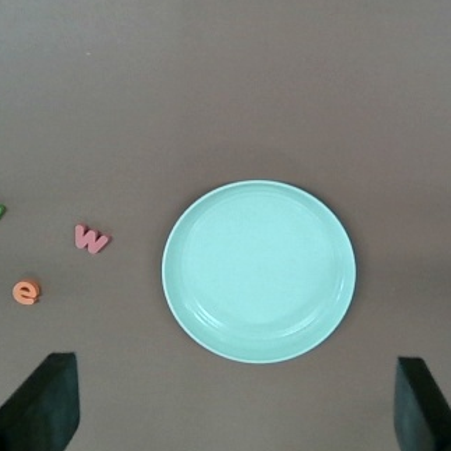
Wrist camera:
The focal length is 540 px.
| the blue plate seen at [260, 257] depth along approach from the gripper tips | 0.402 meters |
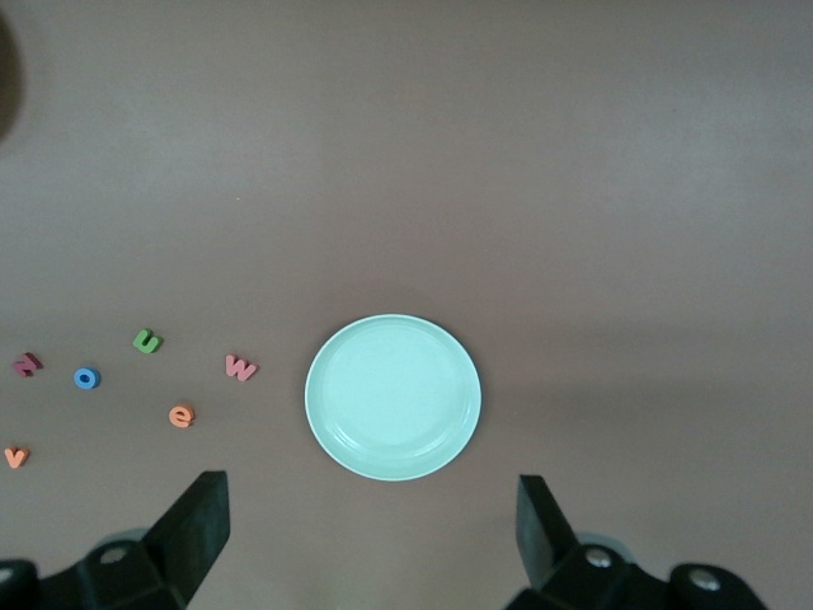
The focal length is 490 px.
| the blue plate seen at [394, 384] depth along approach from the gripper tips | 0.402 meters |
